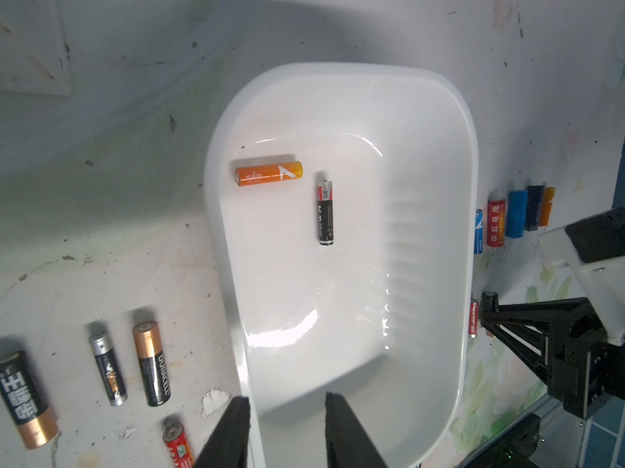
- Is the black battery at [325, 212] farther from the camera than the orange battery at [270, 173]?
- Yep.
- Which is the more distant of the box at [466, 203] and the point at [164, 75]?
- The more distant is the box at [466, 203].
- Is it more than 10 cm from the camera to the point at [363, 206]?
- Yep.
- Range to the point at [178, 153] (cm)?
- About 14.7 cm from the camera.
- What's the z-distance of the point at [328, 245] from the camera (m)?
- Somewhere near 0.201 m.
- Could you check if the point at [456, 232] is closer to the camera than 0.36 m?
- Yep.
